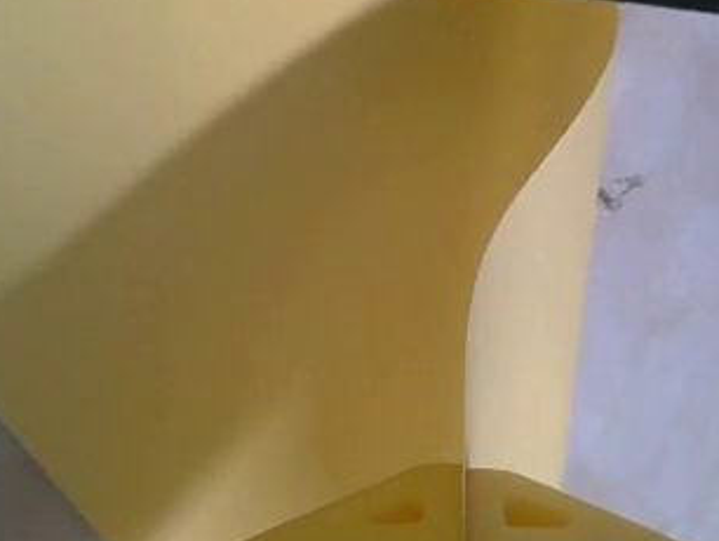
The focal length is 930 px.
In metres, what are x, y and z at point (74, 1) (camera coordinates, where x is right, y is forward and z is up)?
(-0.030, 0.099, 0.028)

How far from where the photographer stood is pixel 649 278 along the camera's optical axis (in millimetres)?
150

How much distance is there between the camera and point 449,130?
12.6 centimetres

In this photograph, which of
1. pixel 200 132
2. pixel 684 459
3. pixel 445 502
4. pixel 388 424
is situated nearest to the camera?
pixel 445 502

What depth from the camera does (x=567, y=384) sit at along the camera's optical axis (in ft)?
0.470

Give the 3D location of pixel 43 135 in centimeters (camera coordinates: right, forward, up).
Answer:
(-3.3, 9.9, 1.4)

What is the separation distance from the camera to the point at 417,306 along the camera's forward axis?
0.128 m

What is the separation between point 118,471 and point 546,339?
64 mm

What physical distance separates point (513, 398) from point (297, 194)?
0.048 metres

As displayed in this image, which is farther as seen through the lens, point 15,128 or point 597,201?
point 597,201

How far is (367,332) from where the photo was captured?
0.124m

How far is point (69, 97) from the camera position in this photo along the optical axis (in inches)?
3.94

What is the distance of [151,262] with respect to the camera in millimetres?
107

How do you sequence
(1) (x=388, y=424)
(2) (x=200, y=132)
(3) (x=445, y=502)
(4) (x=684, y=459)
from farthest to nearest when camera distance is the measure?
(4) (x=684, y=459) → (1) (x=388, y=424) → (2) (x=200, y=132) → (3) (x=445, y=502)

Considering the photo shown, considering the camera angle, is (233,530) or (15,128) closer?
(15,128)

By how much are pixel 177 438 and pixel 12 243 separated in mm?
29

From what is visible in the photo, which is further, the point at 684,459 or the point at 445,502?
the point at 684,459

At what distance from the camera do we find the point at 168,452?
11.2 centimetres

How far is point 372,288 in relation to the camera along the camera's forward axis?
123mm

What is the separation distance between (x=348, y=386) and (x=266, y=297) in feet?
0.058

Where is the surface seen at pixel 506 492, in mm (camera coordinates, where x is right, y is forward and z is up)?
(13, 85, -20)

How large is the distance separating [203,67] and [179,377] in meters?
0.036
